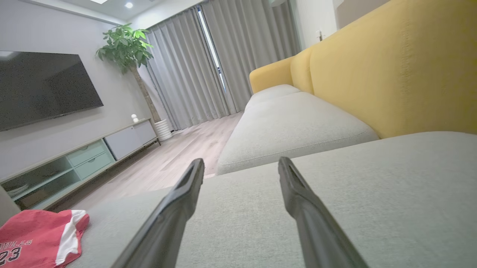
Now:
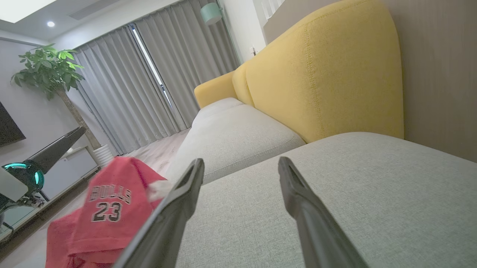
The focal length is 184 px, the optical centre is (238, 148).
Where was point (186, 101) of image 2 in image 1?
[239, 85]
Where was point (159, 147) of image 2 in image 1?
[210, 128]
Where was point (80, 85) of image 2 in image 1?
[148, 63]
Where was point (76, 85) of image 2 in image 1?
[145, 62]
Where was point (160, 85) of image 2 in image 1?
[217, 67]
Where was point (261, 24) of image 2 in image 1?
[335, 5]
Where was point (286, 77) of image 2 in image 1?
[369, 62]
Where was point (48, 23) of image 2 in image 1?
[127, 4]
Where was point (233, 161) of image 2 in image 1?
[294, 146]
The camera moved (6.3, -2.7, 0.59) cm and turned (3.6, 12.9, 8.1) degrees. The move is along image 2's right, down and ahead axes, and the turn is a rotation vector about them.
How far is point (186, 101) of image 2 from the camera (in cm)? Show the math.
Same point in image 1: (239, 85)
Lens distortion: small
With the camera's turn undone = (239, 85) rotated by (-3.6, -12.9, -8.1) degrees = (189, 99)
Disparity in x = 189 - 186 = 3 px, too small to triangulate
Depth by eye ≈ 350.9 cm
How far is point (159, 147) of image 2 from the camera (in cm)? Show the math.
Same point in image 1: (210, 128)
Lens distortion: small
With the camera's turn undone = (210, 128) rotated by (-3.6, -12.9, -8.1) degrees = (164, 146)
Disparity in x = 164 - 159 = 5 px, too small to triangulate
Depth by eye ≈ 296.5 cm
